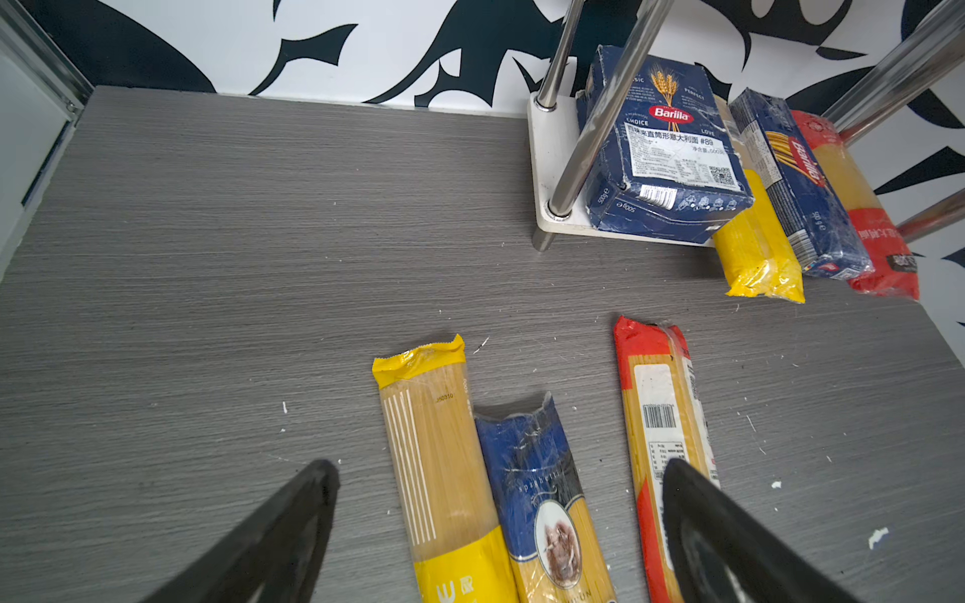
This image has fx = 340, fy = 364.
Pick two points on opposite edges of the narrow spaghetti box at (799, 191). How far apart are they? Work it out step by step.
Physical span ≈ 27.2 cm
Opposite edges: (747, 89), (844, 279)
Span in the image = √((844 - 747)² + (279 - 89)²) = 213 px
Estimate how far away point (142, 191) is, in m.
0.361
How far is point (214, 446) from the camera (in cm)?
28.0
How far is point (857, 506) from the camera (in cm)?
35.8
